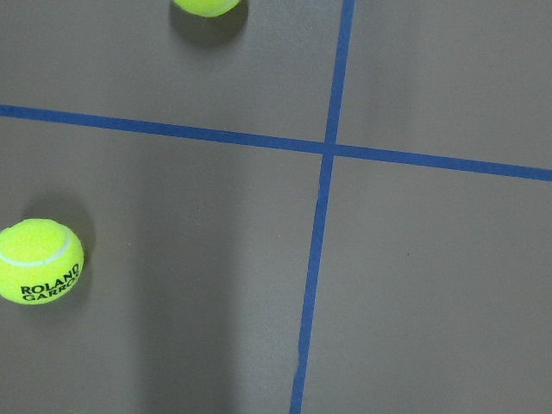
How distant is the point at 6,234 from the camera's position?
302mm

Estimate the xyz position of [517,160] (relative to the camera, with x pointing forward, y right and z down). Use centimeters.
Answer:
(35.2, 21.3, -4.0)

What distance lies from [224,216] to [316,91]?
0.14 m

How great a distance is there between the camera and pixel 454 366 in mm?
363

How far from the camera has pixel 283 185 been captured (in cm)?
35.4

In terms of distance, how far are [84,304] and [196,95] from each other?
213mm

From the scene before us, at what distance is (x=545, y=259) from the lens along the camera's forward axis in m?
0.36

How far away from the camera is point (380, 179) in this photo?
353mm

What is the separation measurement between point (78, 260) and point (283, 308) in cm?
17.8

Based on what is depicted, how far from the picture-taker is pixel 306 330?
1.186 feet

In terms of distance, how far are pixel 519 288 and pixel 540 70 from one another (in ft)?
0.64

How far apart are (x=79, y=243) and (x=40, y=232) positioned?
0.03 metres

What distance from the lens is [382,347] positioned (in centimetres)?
36.2

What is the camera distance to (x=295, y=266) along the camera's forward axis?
1.174ft

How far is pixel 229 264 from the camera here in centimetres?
35.8

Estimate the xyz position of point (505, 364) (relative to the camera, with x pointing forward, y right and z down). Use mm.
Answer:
(362, 210, 145)

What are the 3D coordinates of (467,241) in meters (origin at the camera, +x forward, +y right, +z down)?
(0.356, 0.172, 0.033)

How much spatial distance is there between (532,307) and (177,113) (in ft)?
1.19
